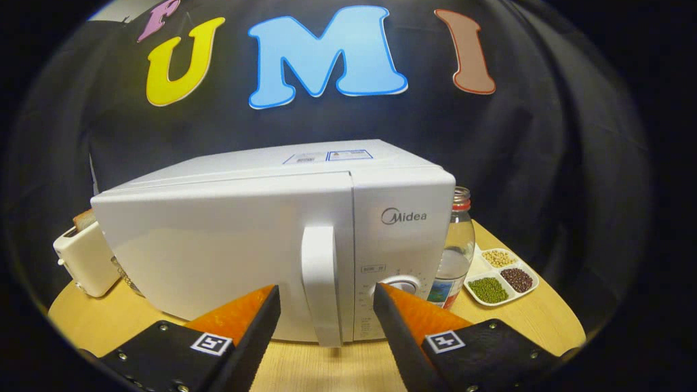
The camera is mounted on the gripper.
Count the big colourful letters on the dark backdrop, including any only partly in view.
There are four letters on the backdrop.
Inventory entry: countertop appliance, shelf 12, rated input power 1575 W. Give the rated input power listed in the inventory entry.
The rated input power is 1575 W.
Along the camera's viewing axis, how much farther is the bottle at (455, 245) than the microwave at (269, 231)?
53 millimetres
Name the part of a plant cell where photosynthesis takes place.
The chloroplast
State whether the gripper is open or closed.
Open
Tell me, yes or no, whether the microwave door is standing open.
No, the microwave door is shut.
